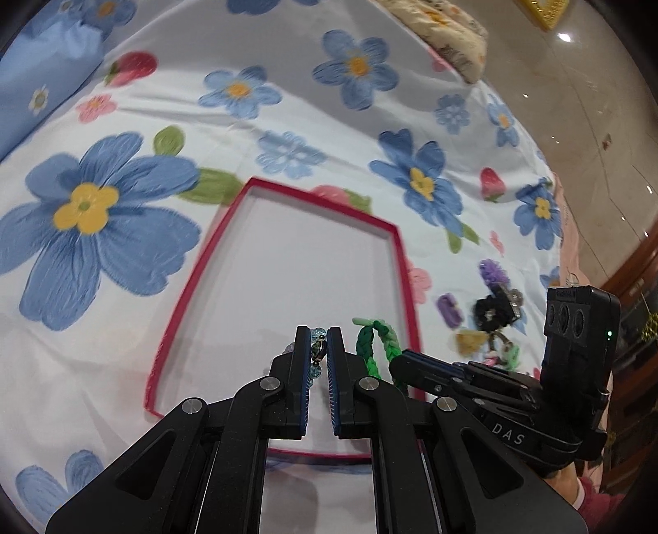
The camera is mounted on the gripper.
Relative to the camera, is the red-rimmed tray @ (400, 263) farther off than the spot at pixel (139, 251)? Return JSON.
Answer: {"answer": true}
How far off is the spot at pixel (212, 160) from whoever took this picture? Report lengths in millimeters. No need to be exact. Return JSON.
Answer: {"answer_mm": 300}
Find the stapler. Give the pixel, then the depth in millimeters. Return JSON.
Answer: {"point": null, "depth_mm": null}
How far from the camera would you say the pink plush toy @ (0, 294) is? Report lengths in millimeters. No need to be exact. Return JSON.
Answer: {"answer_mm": null}
